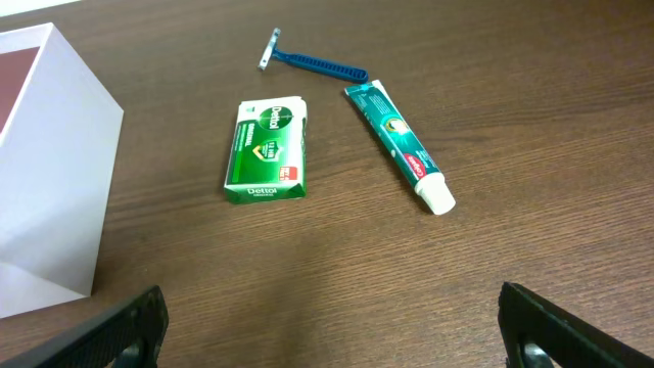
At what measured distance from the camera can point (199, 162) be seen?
0.936ft

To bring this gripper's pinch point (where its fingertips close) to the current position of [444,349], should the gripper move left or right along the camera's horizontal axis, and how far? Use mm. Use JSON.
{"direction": "right", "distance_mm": 69}

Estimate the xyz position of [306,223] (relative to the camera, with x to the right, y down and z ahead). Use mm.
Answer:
(-13, 29, 242)

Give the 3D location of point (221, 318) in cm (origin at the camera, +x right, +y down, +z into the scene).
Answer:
(-6.5, 8.6, 21.0)

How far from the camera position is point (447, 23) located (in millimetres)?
364

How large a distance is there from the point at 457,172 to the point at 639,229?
0.385ft

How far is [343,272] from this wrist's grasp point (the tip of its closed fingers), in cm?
12.7

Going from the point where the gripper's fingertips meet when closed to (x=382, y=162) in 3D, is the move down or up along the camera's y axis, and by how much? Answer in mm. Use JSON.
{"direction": "up", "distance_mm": 52}

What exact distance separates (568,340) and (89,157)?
0.307 metres

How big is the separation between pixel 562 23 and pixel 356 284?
35.3 cm

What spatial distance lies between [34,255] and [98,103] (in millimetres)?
155

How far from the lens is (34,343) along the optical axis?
0.212 meters

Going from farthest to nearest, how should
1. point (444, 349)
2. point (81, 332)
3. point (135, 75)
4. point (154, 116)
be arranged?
point (135, 75) > point (154, 116) > point (444, 349) > point (81, 332)

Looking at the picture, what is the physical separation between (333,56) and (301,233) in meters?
0.205

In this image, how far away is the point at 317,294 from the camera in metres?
0.212

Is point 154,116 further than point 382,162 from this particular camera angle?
Yes

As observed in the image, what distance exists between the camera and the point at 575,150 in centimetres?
25.4

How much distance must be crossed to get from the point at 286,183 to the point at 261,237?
44 millimetres

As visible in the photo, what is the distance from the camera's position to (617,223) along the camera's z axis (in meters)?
0.218

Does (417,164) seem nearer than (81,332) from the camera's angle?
No

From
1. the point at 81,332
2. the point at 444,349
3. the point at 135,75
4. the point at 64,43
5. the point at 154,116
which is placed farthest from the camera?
the point at 135,75

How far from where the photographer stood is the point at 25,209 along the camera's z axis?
0.188 meters

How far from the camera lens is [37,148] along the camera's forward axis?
20.6cm

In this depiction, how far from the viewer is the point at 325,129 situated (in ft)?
0.959

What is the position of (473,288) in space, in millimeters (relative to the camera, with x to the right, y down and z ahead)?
(93, 66, 205)

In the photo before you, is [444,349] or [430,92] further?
[430,92]

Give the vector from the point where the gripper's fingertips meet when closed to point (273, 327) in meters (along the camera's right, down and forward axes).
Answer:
(-0.031, 0.054, 0.109)
